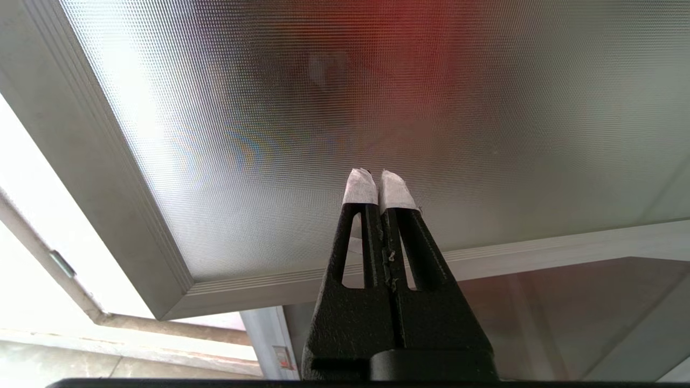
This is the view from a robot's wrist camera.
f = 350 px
What distance is the surface at (29,310) from the camera at?
=> 108.1 centimetres
What distance is the surface at (109,372) from the camera at?
=> 111.6 centimetres
What distance is the surface at (30,365) from the camera at?
=> 116.9 centimetres
